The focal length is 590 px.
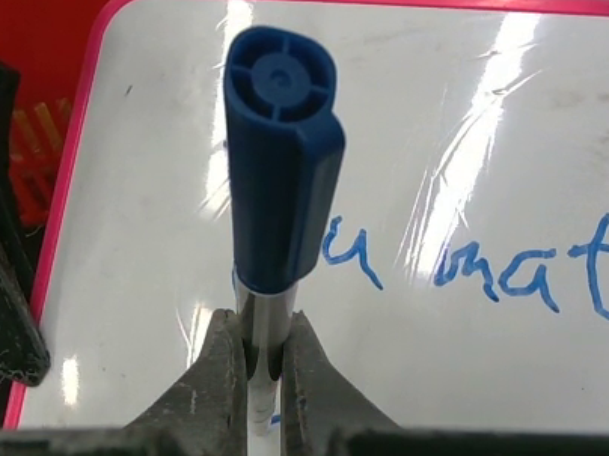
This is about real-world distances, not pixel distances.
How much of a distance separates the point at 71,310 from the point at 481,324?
0.493 feet

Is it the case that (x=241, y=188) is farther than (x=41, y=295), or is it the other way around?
(x=41, y=295)

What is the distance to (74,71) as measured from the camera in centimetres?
36.0

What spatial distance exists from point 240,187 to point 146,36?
0.19 meters

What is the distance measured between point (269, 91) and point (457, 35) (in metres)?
0.17

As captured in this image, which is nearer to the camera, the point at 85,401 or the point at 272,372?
the point at 272,372

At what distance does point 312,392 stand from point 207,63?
6.65 inches

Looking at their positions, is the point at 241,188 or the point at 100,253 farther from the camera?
the point at 100,253

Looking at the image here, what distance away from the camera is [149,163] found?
228 mm

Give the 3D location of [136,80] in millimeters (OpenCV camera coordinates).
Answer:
(-68, -59, 236)

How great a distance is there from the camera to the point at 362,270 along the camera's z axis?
0.677 ft

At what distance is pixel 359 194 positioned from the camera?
211 millimetres

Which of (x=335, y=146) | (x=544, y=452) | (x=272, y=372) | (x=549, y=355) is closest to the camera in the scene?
(x=544, y=452)

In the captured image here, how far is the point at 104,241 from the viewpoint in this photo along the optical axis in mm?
225

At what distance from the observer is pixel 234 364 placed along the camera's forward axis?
0.361 feet

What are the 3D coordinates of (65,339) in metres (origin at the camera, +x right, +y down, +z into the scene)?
(-0.092, 0.043, 0.220)

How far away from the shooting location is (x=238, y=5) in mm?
234

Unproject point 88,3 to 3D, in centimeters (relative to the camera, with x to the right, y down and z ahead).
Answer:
(-12.3, -12.8, 33.4)

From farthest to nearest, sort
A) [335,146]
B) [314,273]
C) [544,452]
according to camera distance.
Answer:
1. [314,273]
2. [335,146]
3. [544,452]

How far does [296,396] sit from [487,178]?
0.13 metres

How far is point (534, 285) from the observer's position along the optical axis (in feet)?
0.64

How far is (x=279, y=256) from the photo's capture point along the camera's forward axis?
0.273ft
